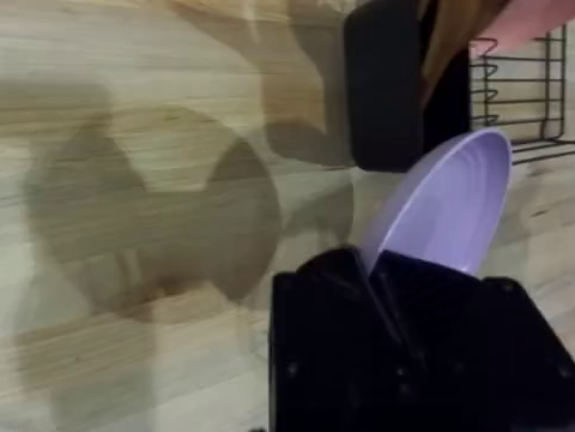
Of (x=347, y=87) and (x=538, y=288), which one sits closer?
(x=347, y=87)

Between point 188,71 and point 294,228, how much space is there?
6.86 inches

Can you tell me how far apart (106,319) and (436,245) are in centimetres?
25.0

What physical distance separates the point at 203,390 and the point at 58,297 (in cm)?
15.7

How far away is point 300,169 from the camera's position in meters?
0.42

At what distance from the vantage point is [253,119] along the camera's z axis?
0.39m

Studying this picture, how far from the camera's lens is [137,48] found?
12.84 inches

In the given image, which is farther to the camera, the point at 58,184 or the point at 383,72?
the point at 383,72

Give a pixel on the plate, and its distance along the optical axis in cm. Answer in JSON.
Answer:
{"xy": [447, 210], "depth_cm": 25.0}

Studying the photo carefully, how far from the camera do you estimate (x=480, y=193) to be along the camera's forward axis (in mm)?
253

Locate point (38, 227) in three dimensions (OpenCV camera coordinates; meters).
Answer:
(-0.177, 0.008, 0.301)

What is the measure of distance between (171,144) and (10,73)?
11.9 centimetres

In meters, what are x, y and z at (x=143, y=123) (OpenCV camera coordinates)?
(-0.112, -0.072, 0.335)

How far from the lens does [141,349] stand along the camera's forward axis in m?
0.35

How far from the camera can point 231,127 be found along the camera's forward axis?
37.8 centimetres

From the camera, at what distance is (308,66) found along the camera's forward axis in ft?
1.37

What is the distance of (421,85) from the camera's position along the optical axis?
1.070ft

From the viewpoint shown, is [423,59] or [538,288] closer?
[423,59]
